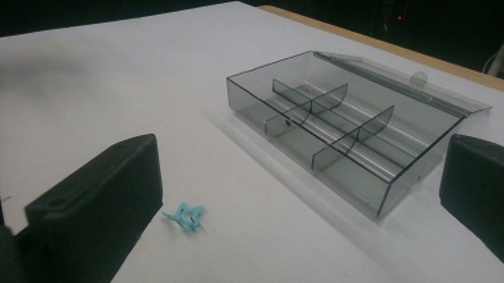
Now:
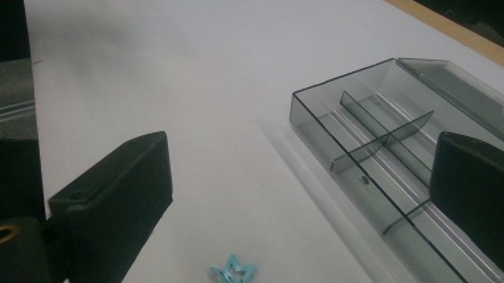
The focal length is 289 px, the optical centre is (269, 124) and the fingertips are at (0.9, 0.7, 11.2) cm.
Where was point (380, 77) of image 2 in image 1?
[303, 67]
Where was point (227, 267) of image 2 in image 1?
[178, 212]
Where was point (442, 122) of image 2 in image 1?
[362, 96]
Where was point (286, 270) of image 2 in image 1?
[231, 207]
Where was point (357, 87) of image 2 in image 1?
[286, 76]
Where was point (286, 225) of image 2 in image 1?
[230, 178]
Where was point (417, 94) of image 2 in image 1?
[336, 78]
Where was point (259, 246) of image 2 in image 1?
[207, 194]
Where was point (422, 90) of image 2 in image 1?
[338, 72]
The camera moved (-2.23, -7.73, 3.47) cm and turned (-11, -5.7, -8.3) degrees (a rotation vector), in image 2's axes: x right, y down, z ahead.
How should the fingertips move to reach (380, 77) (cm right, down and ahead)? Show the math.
Match in image 1: (303, 67)
Lens distortion: small
Corrected for the turn = (303, 67) rotated by (11, 5.7, 8.3) degrees = (348, 13)
Shift in y = 13 − 77 = -64 px
Pixels from centre = 13 − 124 = -111 px
Depth = (focal length × move down − pixels from centre × move ahead) / shift = (289 × (-7.73) − (-111) × 3.47) / (-64) = (-2233.97 − (-385.17)) / (-64) = -1848.8 / (-64) = 28.9 cm
Right of the camera = (x − centre x) × depth / focal length = (380 − 269) × 28.9 / 289 = 11.1 cm
Down from the camera = (y − centre y) × depth / focal length = (77 − 124) × 28.9 / 289 = -4.7 cm
Offset = (right, down, depth) − fingertips = (11.1, -4.7, 28.9) − (0.9, 0.7, 11.2) = (10.2, -5.4, 17.7) cm
Would closing now pinch that exact spot? no
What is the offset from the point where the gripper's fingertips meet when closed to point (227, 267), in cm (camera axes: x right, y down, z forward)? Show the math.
Match in image 1: (178, 212)
Lens distortion: small
Corrected for the turn = (178, 212) rotated by (11, 5.7, 8.3) degrees = (204, 142)
Shift in y = 142 − 267 = -125 px
Pixels from centre = 142 − 124 = 18 px
Depth = (focal length × move down − pixels from centre × move ahead) / shift = (289 × (-7.73) − 18 × 3.47) / (-125) = (-2233.97 − 62.46) / (-125) = -2296.43 / (-125) = 18.4 cm
Right of the camera ≈ -2.7 cm
Down from the camera ≈ 9.3 cm
Offset = (right, down, depth) − fingertips = (-2.7, 9.3, 18.4) − (0.9, 0.7, 11.2) = (-3.6, 8.6, 7.2) cm
Would closing now pinch that exact spot? no
